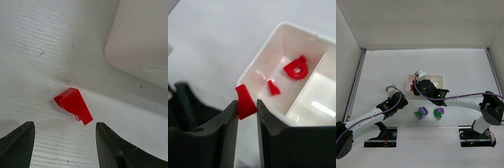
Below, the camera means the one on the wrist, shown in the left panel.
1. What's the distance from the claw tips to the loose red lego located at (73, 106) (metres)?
~0.025 m.
